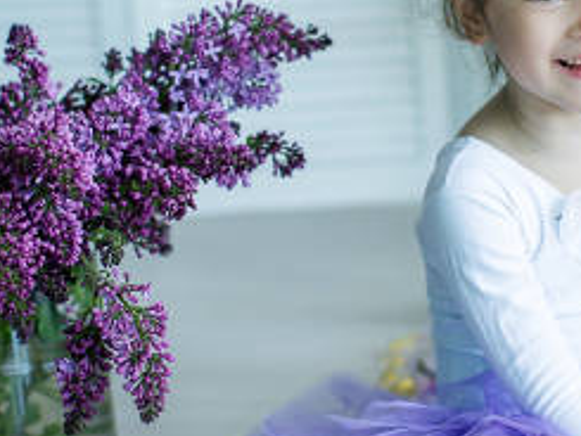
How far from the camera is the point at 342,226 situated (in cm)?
287

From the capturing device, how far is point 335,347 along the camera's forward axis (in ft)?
6.97

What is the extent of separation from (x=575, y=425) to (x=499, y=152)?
0.80 ft

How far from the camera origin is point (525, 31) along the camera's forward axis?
1232mm

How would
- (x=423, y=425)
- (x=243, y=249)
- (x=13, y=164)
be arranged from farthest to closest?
(x=243, y=249), (x=423, y=425), (x=13, y=164)

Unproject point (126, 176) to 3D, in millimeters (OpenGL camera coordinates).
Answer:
(-126, 32, -1150)

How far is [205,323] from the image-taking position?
7.56 feet

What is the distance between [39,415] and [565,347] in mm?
438

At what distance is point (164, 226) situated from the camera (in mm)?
1204

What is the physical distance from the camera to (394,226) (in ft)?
9.29

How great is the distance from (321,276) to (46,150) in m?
1.48

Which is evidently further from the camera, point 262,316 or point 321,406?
point 262,316

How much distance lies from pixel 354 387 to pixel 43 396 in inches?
15.0

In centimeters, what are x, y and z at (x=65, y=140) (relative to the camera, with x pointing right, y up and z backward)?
(-16, 6, -107)

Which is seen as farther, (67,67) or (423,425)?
(67,67)

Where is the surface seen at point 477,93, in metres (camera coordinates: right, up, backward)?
(0.37, 0.25, -2.89)

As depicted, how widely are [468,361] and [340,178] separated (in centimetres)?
168

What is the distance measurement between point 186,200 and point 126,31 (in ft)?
6.23

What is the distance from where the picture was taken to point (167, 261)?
2.70 m

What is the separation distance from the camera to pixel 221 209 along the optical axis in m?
3.05

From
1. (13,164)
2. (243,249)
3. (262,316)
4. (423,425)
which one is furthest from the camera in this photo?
(243,249)

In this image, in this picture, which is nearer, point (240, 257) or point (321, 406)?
point (321, 406)

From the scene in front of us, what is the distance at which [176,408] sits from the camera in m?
1.94
